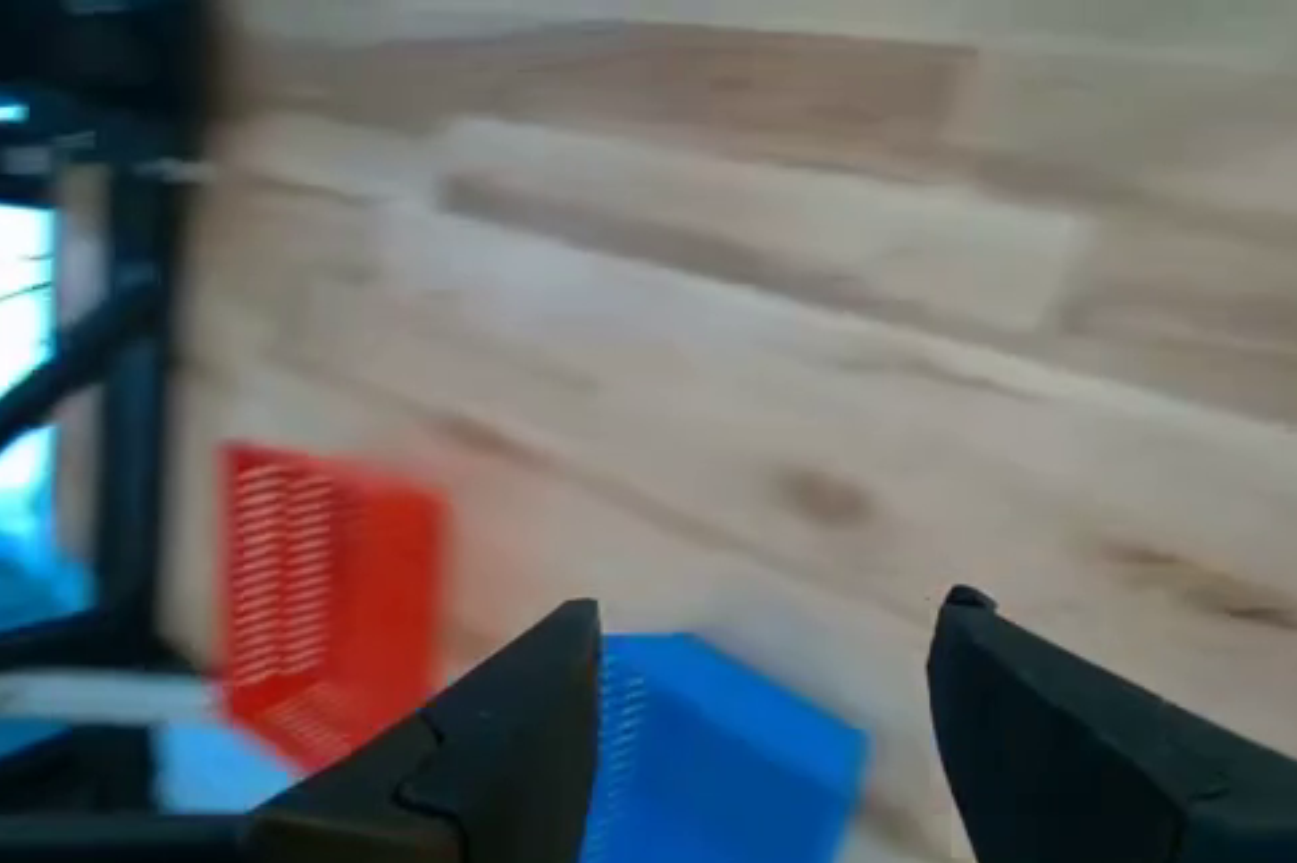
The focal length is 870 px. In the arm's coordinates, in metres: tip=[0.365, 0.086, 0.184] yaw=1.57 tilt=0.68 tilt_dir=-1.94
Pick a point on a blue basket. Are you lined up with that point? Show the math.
Blue basket: at (730, 767)
Where the gripper would land, going straight down: (1108, 480)
Error right in the image ≈ -0.128 m
Error up in the image ≈ -0.123 m
Image right, in the arm's axes = (cos(yaw), sin(yaw)) = (cos(1.57), sin(1.57)) = (0.001, 1.000)
Image up, in the arm's axes = (-sin(yaw), cos(yaw)) = (-1.000, 0.001)
Move = error right · image right + error up · image up = -0.128 · (0.001, 1.000) + (-0.123) · (-1.000, 0.001) = (0.123, -0.128) m
New position = tip + move = (0.365, 0.086) + (0.123, -0.128) = (0.488, -0.042) m
Distance to move = √(0.123² + (-0.128)²) = 0.178 m
Lined up (within 0.02 m)? 0.178 ≥ 0.02, so no
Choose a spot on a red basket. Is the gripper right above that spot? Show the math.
Red basket: at (330, 577)
Where the gripper would land, going straight down: (1108, 480)
Error right in the image ≈ -0.366 m
Error up in the image ≈ -0.076 m
Image right, in the arm's axes = (cos(yaw), sin(yaw)) = (cos(1.57), sin(1.57)) = (0.001, 1.000)
Image up, in the arm's axes = (-sin(yaw), cos(yaw)) = (-1.000, 0.001)
Move = error right · image right + error up · image up = -0.366 · (0.001, 1.000) + (-0.076) · (-1.000, 0.001) = (0.076, -0.366) m
New position = tip + move = (0.365, 0.086) + (0.076, -0.366) = (0.441, -0.280) m
Distance to move = √(0.076² + (-0.366)²) = 0.374 m
Lined up (within 0.02 m)? 0.374 ≥ 0.02, so no
